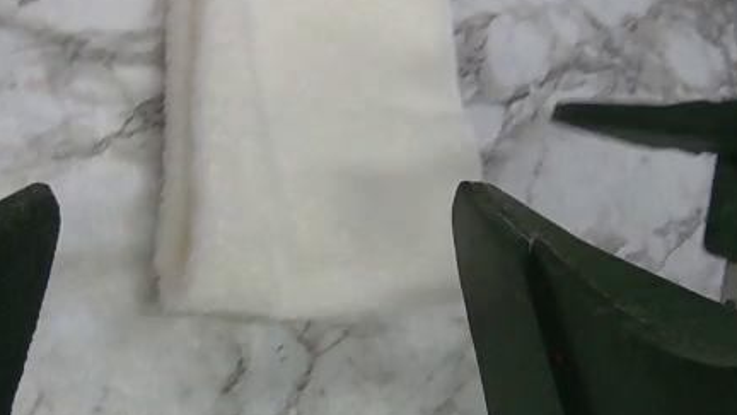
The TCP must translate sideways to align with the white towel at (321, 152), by 0.022 meters right.
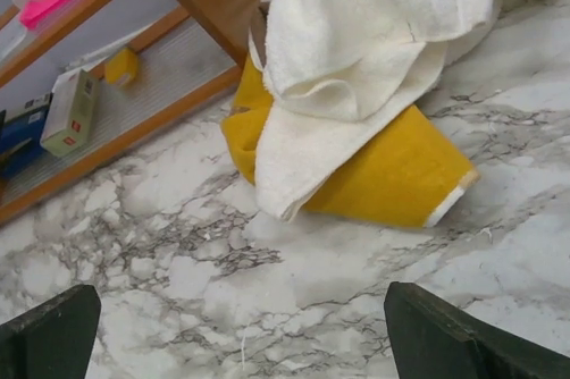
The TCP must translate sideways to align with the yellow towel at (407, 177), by 0.099 meters right.
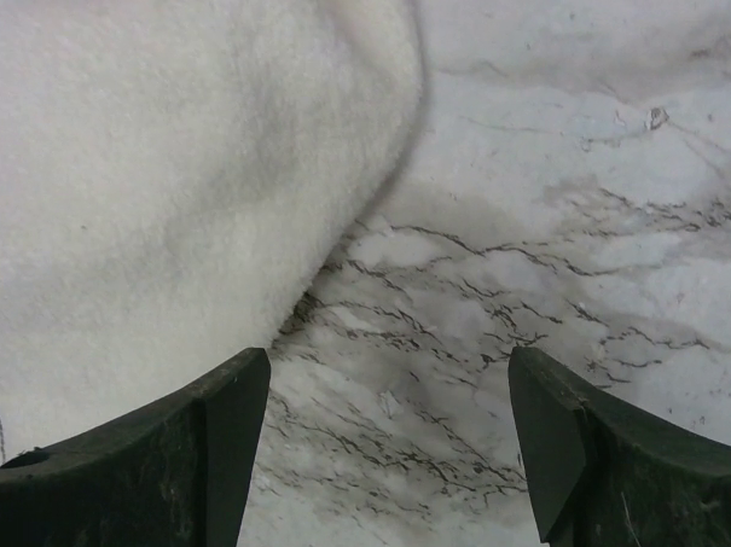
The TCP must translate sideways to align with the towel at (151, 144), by 0.083 meters left.
